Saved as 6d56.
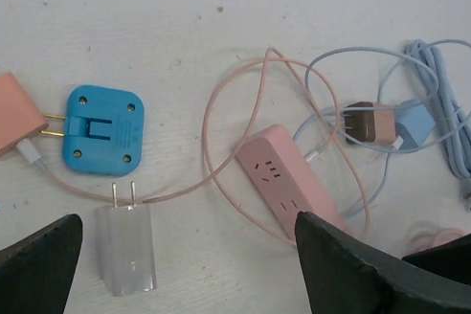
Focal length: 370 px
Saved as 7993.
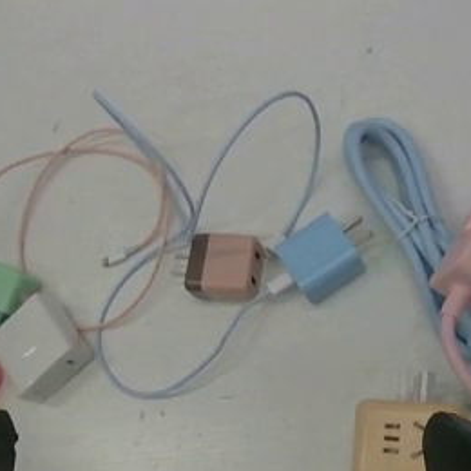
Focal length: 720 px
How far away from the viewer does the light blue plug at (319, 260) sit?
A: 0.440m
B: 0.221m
A
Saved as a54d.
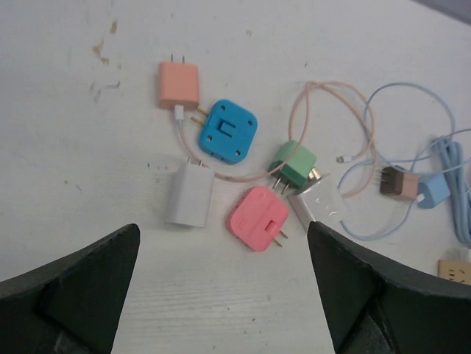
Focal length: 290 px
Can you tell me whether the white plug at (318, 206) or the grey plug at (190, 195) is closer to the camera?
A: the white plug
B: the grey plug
B
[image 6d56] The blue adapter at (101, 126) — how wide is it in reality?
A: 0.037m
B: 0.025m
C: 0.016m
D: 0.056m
D
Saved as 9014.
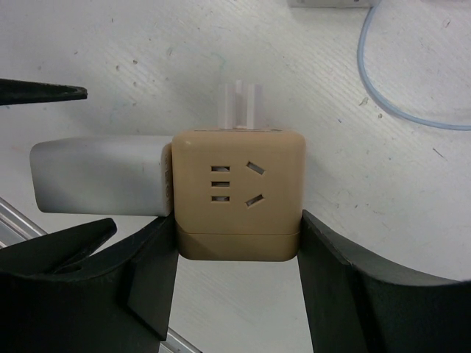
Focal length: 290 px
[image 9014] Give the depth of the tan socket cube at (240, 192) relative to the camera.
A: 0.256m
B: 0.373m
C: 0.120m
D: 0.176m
C
